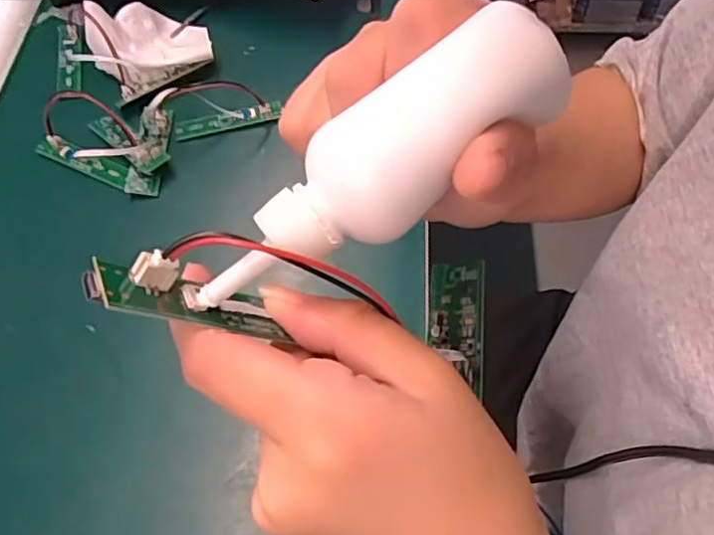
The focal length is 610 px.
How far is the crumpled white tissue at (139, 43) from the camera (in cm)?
49.0
